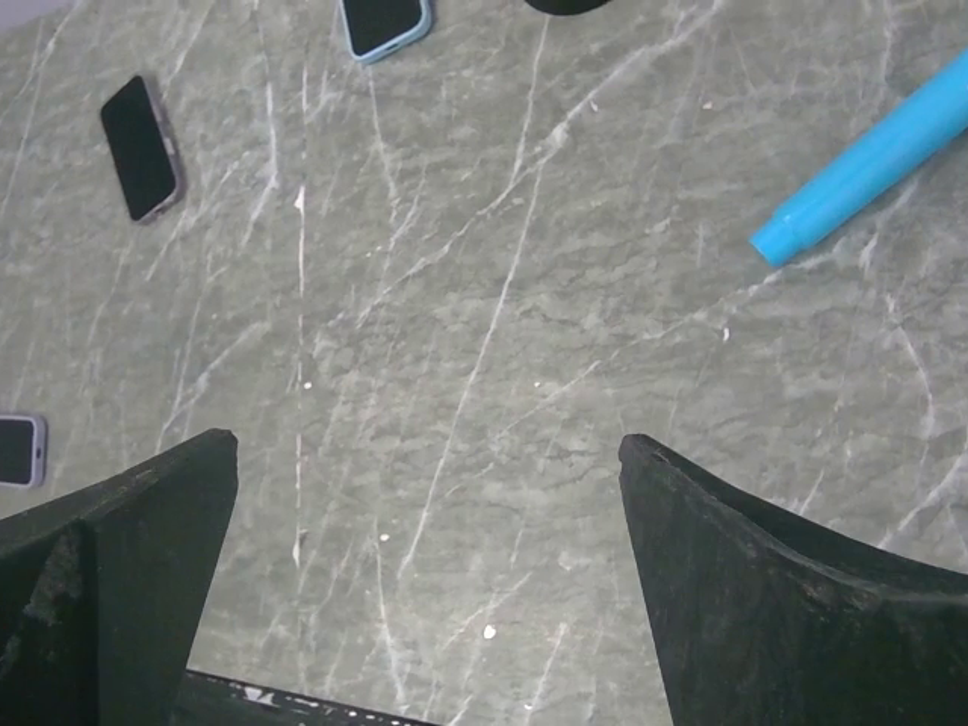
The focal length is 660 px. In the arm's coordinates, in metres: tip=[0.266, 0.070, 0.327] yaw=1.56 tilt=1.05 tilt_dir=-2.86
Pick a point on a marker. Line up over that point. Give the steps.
Marker: at (917, 130)
Going straight down, the gripper lands at: (660, 436)
Error right in the image: about 0.147 m
Error up in the image: about 0.167 m
Image right, in the arm's axes = (cos(yaw), sin(yaw)) = (cos(1.56), sin(1.56)) = (0.011, 1.000)
Image up, in the arm's axes = (-sin(yaw), cos(yaw)) = (-1.000, 0.011)
Move = error right * image right + error up * image up = 0.147 * (0.011, 1.000) + 0.167 * (-1.000, 0.011) = (-0.165, 0.149) m
Goal = tip + move = (0.266, 0.070) + (-0.165, 0.149) = (0.101, 0.219) m
Length of the move = sqrt((-0.165)^2 + 0.149^2) = 0.222 m
Lined up to begin with (within 0.02 m)? 0.222 >= 0.02, so no
